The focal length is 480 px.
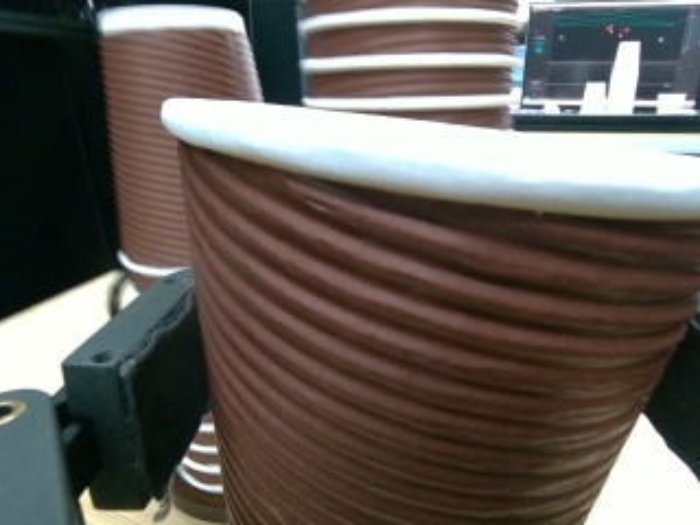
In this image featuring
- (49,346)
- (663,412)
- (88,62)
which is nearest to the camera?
(663,412)

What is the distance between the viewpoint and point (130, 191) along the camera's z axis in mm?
219

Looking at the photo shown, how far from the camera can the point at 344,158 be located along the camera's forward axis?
1.60 inches

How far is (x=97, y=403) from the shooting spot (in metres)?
0.063

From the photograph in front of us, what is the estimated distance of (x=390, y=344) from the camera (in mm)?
46

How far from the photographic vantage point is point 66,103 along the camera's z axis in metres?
1.245

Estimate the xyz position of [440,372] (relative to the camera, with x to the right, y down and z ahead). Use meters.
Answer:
(0.009, 0.011, 0.046)

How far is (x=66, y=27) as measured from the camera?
1222 mm

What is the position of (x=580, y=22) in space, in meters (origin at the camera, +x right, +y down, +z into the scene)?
(0.816, -0.847, 1.626)

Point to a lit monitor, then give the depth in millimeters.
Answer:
(620,51), 1595 millimeters

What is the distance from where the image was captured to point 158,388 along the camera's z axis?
2.75 inches

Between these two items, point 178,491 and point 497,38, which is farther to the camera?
point 178,491

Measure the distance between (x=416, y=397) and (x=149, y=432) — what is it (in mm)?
41

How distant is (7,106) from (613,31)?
1.825 m

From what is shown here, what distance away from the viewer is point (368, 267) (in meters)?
0.044

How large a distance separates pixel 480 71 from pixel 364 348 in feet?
0.489

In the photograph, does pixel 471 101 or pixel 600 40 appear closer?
pixel 471 101
